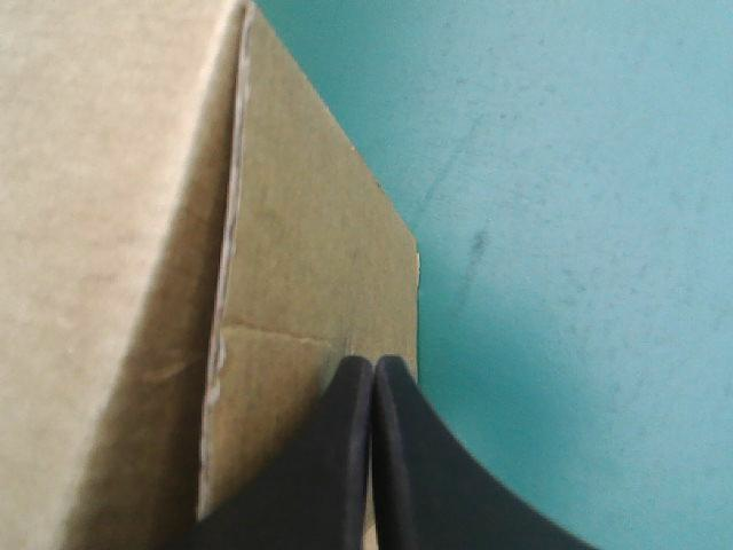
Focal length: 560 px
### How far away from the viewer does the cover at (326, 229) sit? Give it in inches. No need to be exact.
It's 5 in away.

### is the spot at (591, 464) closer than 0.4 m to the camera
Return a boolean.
true

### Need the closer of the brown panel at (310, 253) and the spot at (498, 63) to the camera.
The nearer one is the brown panel at (310, 253).

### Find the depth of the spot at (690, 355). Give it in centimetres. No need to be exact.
Estimated at 22 cm.

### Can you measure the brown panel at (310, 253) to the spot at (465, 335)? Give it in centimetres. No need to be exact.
Best guess: 15 cm.

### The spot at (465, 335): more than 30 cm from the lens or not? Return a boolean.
false

